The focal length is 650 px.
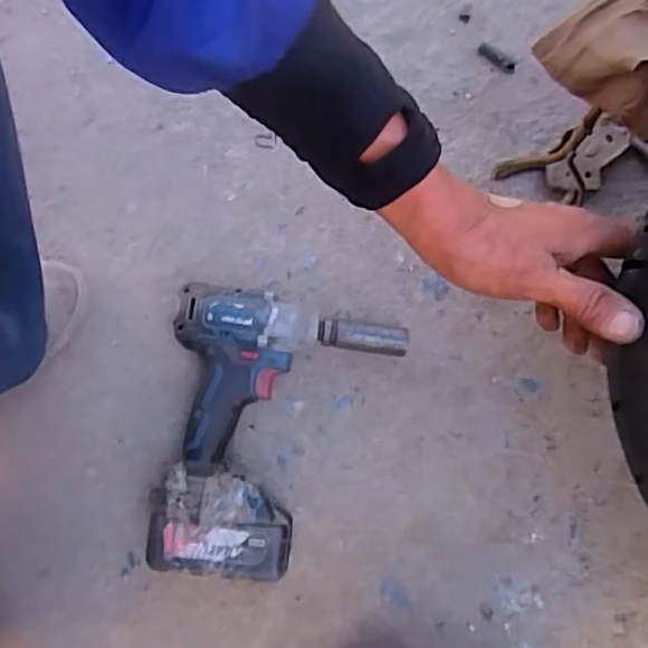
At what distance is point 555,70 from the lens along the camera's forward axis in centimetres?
45.1

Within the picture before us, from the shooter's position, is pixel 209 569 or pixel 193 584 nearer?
pixel 209 569

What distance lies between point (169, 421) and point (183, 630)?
18.0 centimetres

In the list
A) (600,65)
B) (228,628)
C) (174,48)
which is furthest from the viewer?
(228,628)

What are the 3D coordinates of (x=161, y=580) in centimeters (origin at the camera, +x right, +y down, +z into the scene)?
(-14.3, 22.5, 57.0)

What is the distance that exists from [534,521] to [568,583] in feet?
0.194

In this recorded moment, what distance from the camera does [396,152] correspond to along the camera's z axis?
352 millimetres

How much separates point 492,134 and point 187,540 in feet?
1.609

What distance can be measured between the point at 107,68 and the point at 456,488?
0.527m

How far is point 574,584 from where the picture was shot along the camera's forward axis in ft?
1.885

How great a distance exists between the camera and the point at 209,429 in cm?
55.2

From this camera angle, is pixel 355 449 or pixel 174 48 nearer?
pixel 174 48

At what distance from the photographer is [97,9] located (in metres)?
0.302

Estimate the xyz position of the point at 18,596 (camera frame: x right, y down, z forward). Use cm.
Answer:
(-26.6, 23.7, 56.5)

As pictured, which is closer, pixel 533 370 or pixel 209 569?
pixel 209 569

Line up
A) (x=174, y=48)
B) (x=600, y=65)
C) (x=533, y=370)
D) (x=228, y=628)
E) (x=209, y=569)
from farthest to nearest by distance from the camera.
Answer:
(x=533, y=370), (x=228, y=628), (x=209, y=569), (x=600, y=65), (x=174, y=48)

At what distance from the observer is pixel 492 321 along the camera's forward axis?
2.044 feet

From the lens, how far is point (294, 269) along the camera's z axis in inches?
24.78

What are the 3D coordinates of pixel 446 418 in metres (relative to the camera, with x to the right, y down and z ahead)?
(0.114, 0.088, 0.603)

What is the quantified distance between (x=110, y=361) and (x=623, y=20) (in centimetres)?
49.5

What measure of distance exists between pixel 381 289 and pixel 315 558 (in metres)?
0.255

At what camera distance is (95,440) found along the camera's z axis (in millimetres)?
605

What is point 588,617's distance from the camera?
22.40 inches
